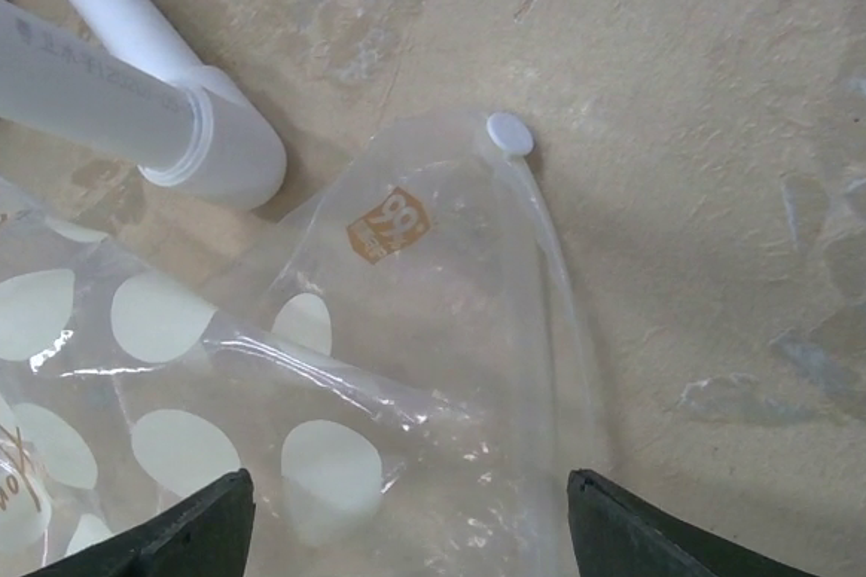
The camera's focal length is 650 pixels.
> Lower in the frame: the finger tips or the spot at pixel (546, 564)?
the spot at pixel (546, 564)
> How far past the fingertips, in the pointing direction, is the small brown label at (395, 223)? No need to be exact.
about 6 cm
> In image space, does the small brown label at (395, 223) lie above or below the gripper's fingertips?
above
